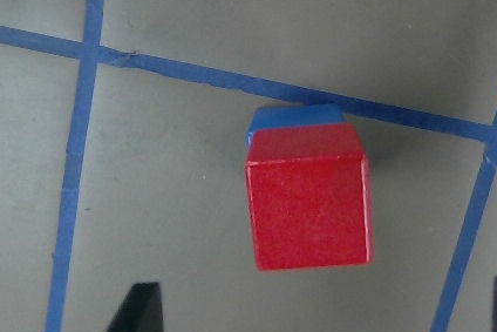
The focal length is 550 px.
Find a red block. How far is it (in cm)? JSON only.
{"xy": [306, 171], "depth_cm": 21.9}
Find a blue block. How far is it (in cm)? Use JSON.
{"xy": [270, 117], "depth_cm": 29.1}
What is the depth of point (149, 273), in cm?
33.6
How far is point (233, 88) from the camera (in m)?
0.311
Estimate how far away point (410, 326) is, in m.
0.339
